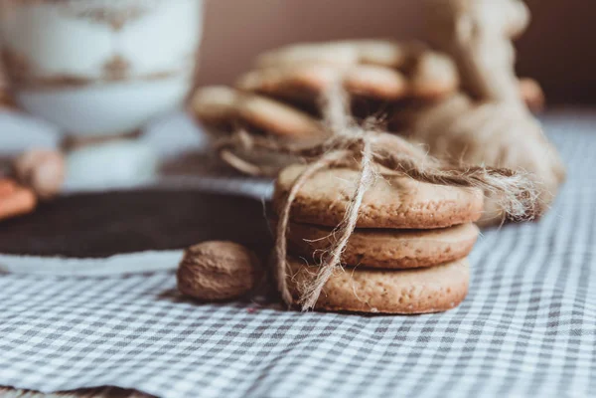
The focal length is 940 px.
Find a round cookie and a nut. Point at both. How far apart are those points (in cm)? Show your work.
Round cookie: at (376, 200), depth ~ 25.2 cm
Nut: at (218, 271), depth ~ 26.8 cm
Difference across the image ~ 4.8 cm
Depth difference = 26.8 - 25.2 = 1.6 cm
Total distance = sqrt(difference across the image**2 + depth difference**2) = sqrt(4.8**2 + 1.6**2) = 5.1 cm
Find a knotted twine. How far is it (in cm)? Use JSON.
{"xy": [369, 168], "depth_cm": 25.8}
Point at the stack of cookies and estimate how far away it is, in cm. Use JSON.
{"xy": [308, 81], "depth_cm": 38.4}
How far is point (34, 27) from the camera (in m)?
0.389
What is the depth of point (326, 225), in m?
0.260
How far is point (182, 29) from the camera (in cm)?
41.7
